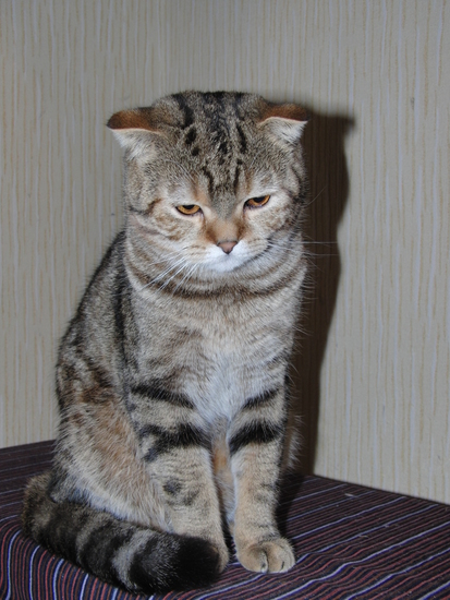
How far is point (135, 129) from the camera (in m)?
0.66
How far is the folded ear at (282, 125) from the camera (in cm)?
67.0
